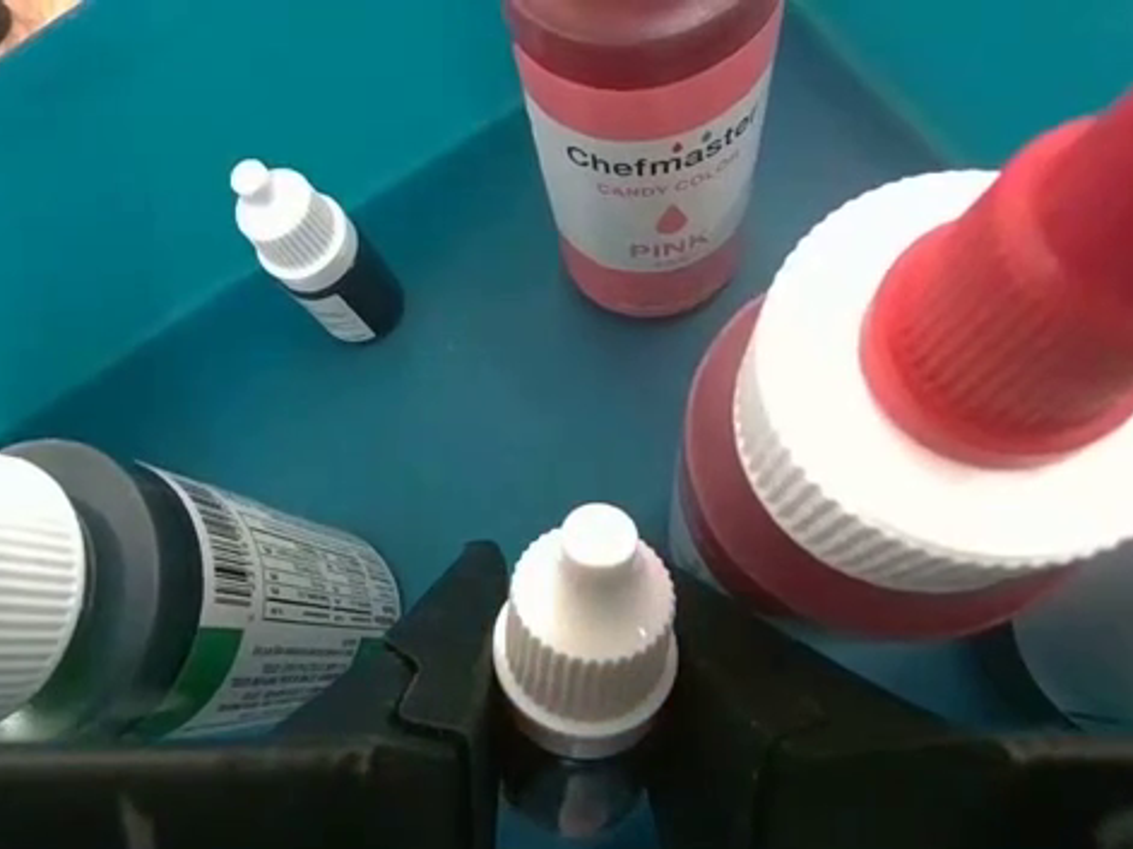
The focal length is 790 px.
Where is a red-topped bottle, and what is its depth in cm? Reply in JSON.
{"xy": [963, 412], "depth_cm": 4.4}
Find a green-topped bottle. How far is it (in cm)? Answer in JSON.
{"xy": [3, 600], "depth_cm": 6.4}
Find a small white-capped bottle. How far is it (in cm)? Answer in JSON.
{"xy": [590, 631], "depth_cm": 6.7}
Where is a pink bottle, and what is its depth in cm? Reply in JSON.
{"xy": [645, 145], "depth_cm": 10.1}
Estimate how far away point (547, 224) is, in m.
0.167
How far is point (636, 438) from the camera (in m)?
0.151
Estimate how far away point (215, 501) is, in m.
0.099
